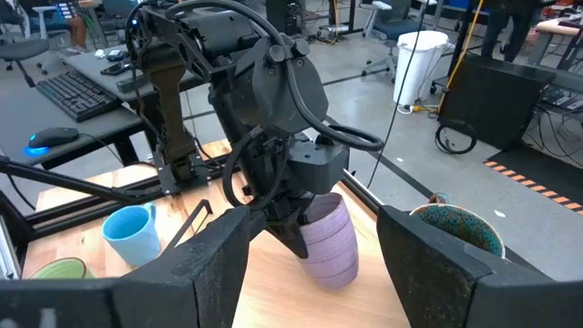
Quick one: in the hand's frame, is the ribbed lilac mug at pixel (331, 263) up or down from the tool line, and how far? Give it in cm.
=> 17.9 cm down
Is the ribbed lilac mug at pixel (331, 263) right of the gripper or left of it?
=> right
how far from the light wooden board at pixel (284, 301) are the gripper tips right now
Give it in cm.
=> 32.3 cm
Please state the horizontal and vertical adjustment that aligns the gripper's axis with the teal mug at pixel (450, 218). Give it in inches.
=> 7.4 in right and 5.2 in down
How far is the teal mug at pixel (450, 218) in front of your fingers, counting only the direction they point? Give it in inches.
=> 8.7 in
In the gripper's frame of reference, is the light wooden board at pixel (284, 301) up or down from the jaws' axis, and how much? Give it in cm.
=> 24.8 cm down
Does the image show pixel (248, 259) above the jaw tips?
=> no
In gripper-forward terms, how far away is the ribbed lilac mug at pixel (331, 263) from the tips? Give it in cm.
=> 19.5 cm
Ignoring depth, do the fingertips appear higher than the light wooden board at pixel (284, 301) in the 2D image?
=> yes
